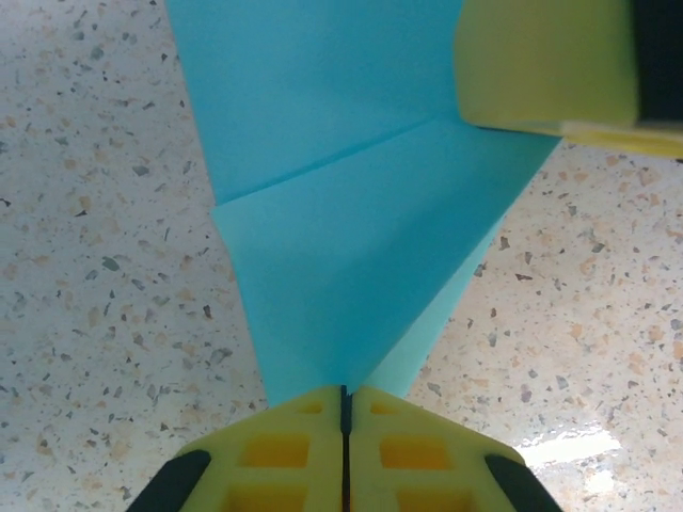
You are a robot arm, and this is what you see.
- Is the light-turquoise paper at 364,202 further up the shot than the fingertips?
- Yes.
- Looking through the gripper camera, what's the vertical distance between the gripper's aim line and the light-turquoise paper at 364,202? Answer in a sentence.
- That's 3.6 cm up, gripper frame.
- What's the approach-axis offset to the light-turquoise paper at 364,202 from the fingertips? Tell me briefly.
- 3.6 cm from the fingertips.
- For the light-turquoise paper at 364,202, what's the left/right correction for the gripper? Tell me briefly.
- About 0.4 cm to the right, I think.
